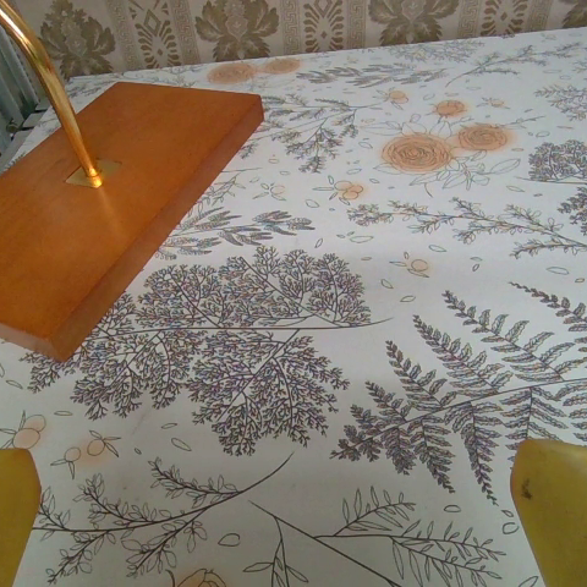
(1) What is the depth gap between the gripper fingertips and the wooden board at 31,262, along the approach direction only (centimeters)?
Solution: 14.6 centimeters
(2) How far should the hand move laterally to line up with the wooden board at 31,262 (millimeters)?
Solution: Left: 117 millimeters
